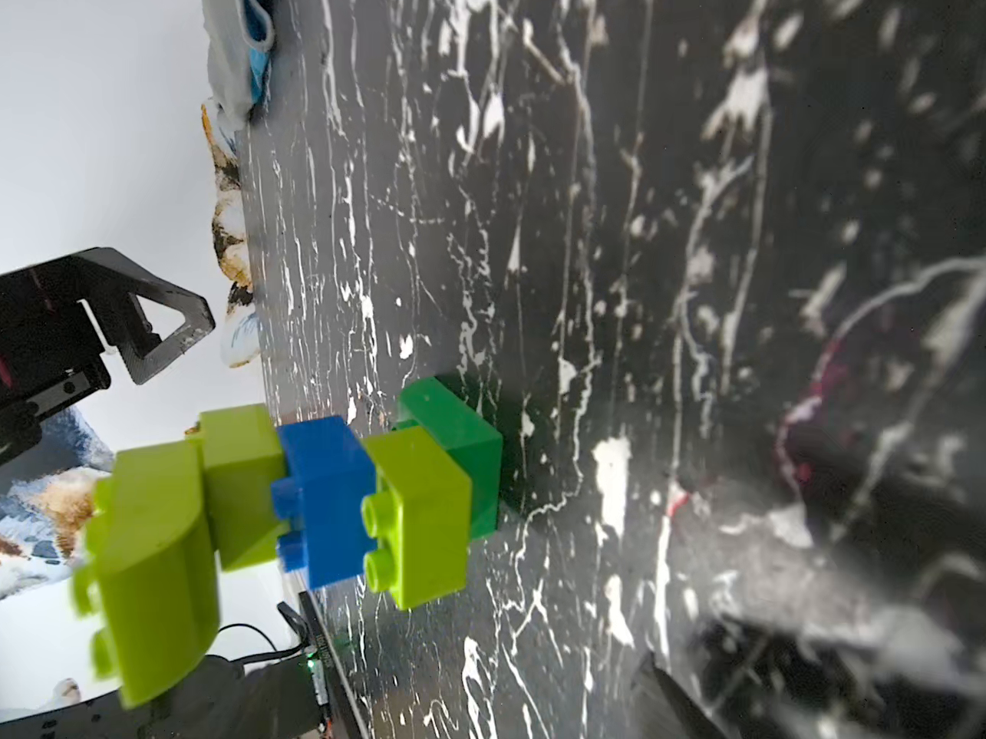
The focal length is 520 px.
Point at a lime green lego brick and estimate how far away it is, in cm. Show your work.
Position in the image: (419, 508)
Edges: (362, 517), (470, 519)
Span in the image = sqrt((470 - 362)**2 + (519 - 517)**2) = 108 px
Actual span ~ 2.7 cm
Distance = focal length * actual span / span in the image = 520 * 2.7 / 108 = 13.0 cm
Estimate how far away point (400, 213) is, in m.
0.19
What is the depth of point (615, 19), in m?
0.09
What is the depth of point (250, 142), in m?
0.49
